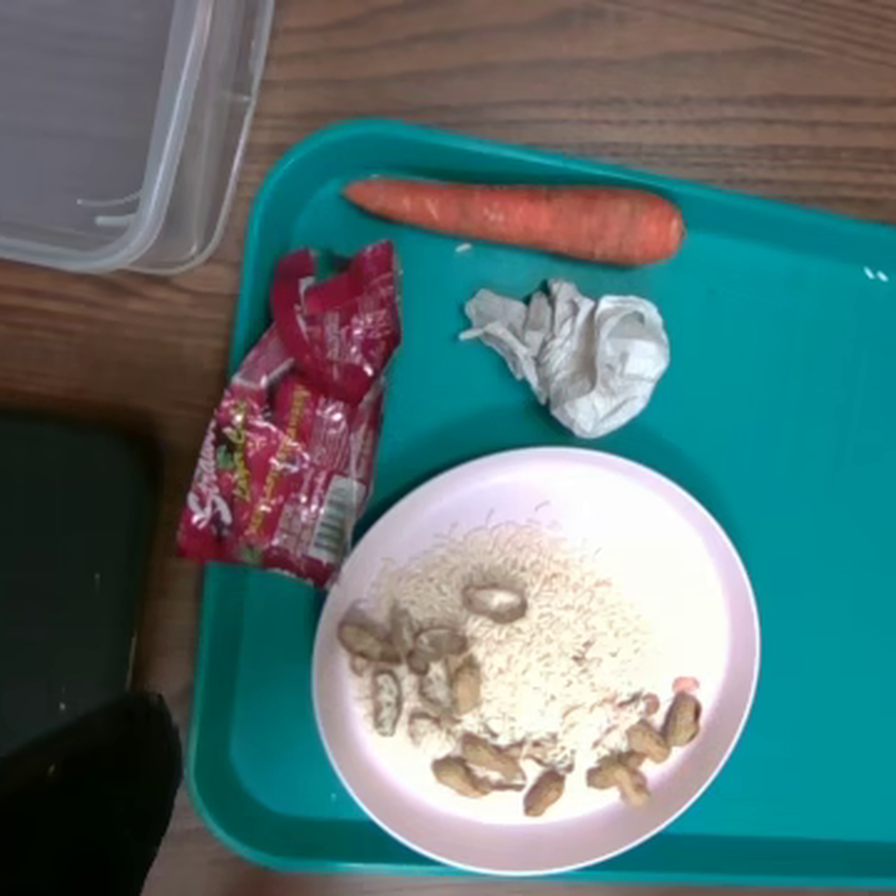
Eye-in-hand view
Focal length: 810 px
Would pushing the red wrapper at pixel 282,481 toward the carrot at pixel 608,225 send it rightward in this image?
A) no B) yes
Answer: B
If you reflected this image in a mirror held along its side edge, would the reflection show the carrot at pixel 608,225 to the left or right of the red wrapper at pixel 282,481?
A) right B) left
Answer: B
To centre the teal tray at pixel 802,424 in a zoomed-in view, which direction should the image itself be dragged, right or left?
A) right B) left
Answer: B
